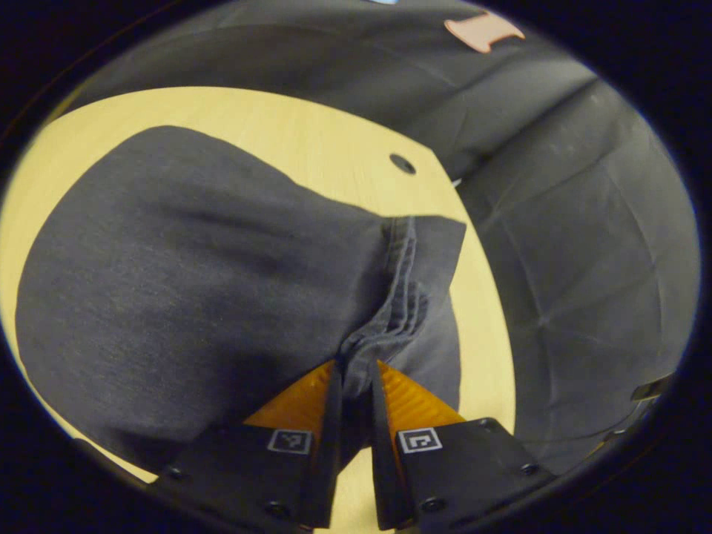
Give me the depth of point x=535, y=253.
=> 55.7 centimeters
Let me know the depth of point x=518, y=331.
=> 55.8 centimeters
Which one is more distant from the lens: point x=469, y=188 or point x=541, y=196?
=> point x=469, y=188
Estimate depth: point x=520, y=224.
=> 59.7 centimeters
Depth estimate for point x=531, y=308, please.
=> 54.4 centimeters
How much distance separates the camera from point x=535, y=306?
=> 53.4 centimeters
